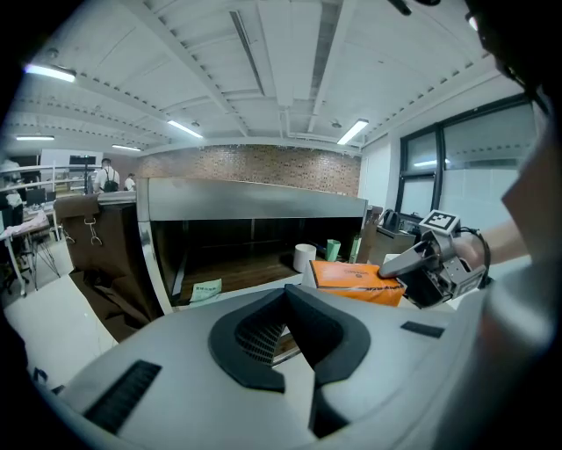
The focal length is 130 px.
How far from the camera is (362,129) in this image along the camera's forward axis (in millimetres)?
2638

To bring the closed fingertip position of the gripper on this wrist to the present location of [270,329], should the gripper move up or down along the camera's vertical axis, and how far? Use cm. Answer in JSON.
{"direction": "down", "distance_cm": 2.5}

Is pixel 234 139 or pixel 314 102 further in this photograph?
pixel 234 139

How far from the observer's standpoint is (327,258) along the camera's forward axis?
609mm

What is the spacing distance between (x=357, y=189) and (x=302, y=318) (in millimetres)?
4403

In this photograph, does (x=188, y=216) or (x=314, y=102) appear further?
(x=314, y=102)

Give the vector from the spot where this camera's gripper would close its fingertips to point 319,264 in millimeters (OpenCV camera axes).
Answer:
(58, 19, 117)

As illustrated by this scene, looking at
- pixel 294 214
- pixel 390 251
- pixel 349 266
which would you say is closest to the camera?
pixel 349 266

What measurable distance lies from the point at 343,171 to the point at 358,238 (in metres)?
3.728

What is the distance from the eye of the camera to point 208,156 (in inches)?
135.18

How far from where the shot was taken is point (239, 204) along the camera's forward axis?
0.869 ft

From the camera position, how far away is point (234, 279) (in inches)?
16.08

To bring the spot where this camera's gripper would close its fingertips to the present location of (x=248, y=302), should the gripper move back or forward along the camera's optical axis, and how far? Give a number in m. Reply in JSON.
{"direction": "back", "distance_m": 0.028}

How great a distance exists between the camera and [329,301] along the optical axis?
0.080 m

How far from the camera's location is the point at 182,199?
0.679ft

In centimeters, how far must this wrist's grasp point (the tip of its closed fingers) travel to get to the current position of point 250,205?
20.6

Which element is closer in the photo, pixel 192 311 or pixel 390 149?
pixel 192 311

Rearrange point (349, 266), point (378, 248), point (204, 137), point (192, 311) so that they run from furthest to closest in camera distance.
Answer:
point (204, 137) → point (378, 248) → point (349, 266) → point (192, 311)

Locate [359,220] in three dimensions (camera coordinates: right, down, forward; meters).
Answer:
(0.360, -0.017, 0.565)

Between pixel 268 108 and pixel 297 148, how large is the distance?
144.0cm

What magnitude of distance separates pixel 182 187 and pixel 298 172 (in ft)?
12.182

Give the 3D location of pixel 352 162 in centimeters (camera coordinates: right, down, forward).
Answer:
(214.8, -188.1, 355.2)

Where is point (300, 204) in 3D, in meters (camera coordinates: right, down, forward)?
(0.049, -0.051, 0.345)

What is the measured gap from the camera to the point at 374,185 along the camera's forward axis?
2.901 m

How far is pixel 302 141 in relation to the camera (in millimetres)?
3359

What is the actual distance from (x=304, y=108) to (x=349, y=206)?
2.733 m

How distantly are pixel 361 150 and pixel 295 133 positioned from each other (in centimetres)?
209.5
